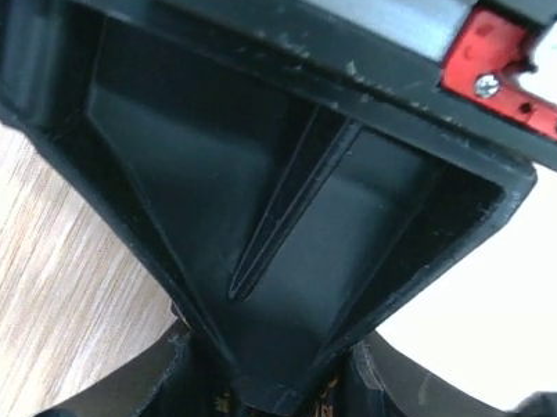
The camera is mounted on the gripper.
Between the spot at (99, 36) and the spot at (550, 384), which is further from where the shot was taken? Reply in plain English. It's the spot at (550, 384).
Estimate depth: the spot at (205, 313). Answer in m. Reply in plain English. Its depth is about 0.101m.
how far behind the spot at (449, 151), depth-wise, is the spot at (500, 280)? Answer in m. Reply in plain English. I'd say 0.088m.
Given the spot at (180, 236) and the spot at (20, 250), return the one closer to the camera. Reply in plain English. The spot at (180, 236), it seems.
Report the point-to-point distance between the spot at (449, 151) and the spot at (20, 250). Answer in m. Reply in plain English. Roughly 0.127m.
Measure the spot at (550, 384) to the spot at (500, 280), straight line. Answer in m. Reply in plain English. Roughly 0.037m.
